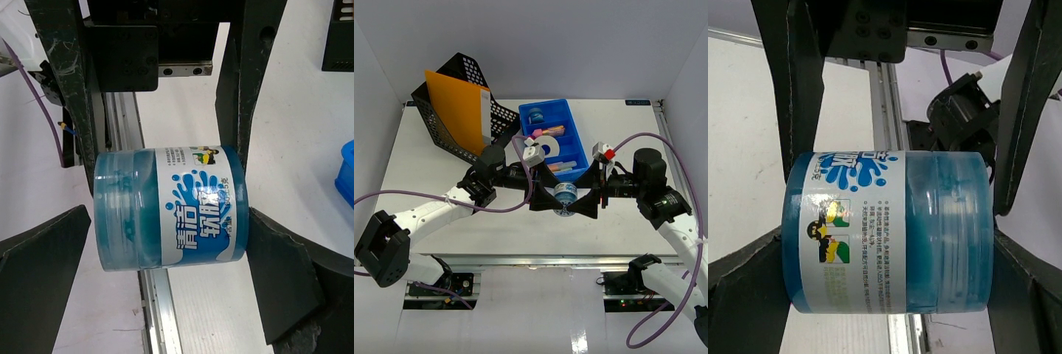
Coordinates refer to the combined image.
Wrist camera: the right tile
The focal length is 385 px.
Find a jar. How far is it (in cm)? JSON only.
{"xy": [892, 233], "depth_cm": 12.4}
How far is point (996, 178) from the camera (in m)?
0.158
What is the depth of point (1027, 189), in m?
0.585
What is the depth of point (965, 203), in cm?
12.6
